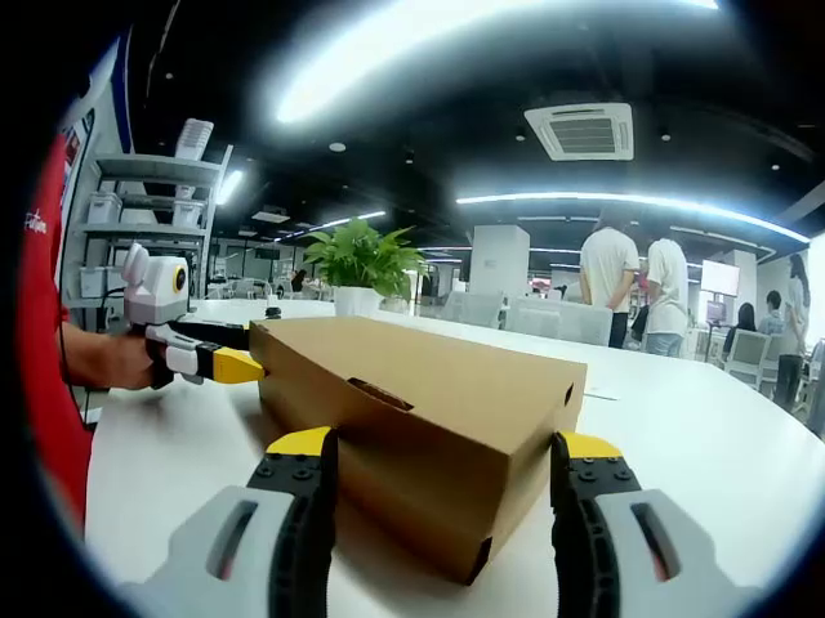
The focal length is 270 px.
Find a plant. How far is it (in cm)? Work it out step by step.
Pixel: (356, 258)
Endpoints: (359, 286), (371, 228)
Apparent size = √((371 - 359)² + (286 - 228)²) = 59 px
Physical size ≈ 16.4 cm
Distance from the camera = focal length × physical size / apparent size = 270 × 16.4 / 59 = 75.1 cm
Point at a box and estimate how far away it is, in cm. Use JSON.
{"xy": [445, 421], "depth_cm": 8.1}
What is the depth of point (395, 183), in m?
3.682
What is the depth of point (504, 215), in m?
4.497
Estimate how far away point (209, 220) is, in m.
1.345
